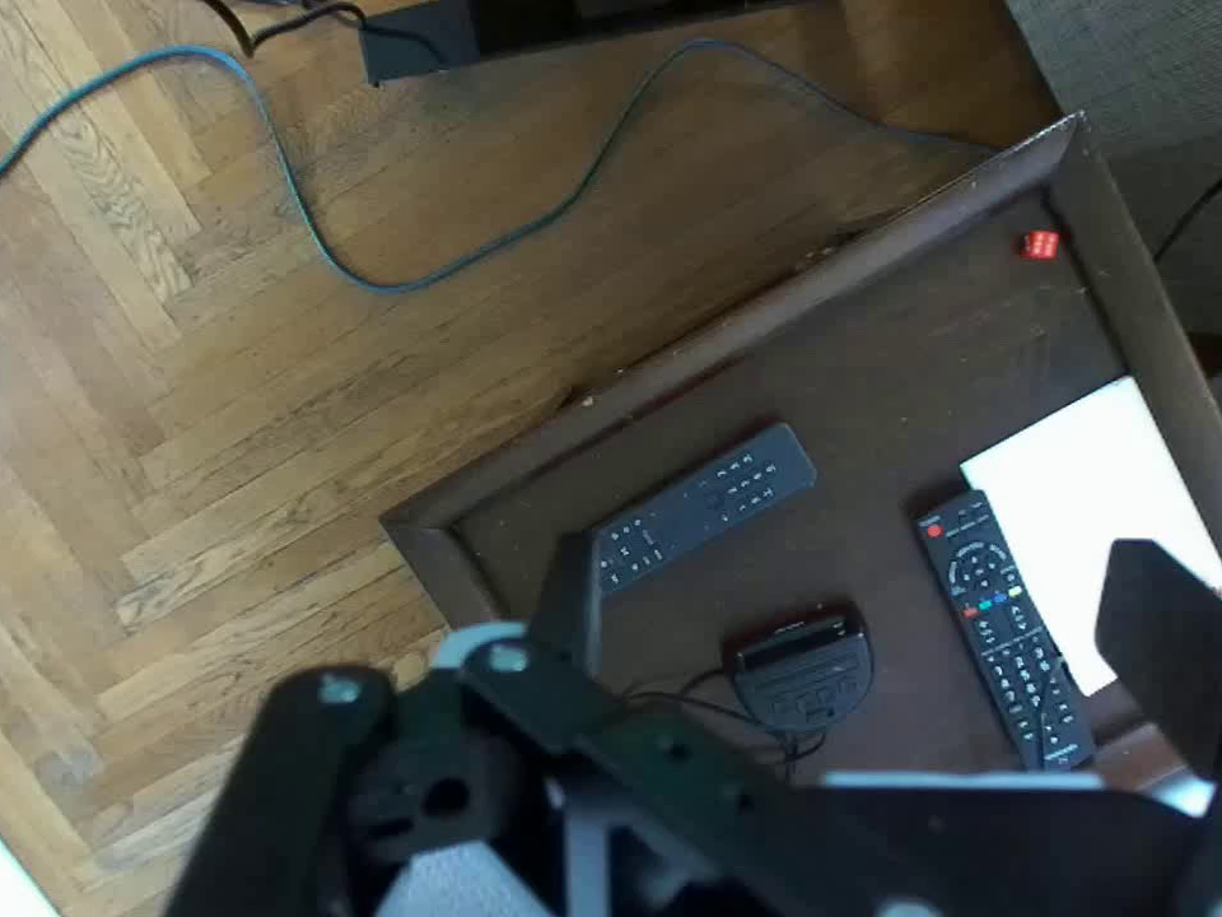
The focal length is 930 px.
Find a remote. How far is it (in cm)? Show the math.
Location: (1011, 647)
Edge pixels: (972, 653), (1041, 620)
Size in the image = sqrt((1041 - 972)**2 + (653 - 620)**2) = 76 px
Real size ~ 5.1 cm
Distance from the camera = focal length * real size / size in the image = 930 * 5.1 / 76 = 62.4 cm
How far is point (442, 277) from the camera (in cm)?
125.4
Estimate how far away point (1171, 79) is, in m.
0.901
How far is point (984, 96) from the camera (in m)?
1.211
